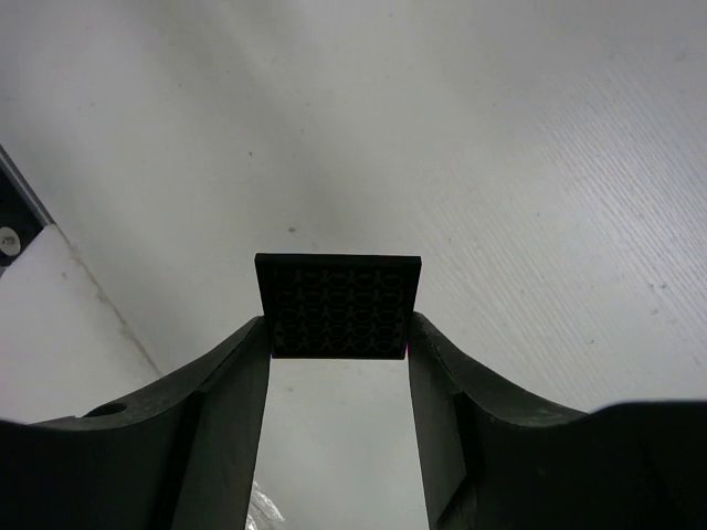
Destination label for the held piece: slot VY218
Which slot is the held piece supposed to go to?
Slot VY218
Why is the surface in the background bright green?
It isn't green; it's a pale greyish white.
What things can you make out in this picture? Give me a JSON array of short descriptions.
["two dark gripper fingers", "black flat piece with a raised pattern", "pale scuffed surface", "dark corner piece with a round light-coloured part", "bit of clear shiny material"]
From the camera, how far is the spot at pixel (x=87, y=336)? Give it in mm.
440mm.
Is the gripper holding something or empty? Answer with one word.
Holding
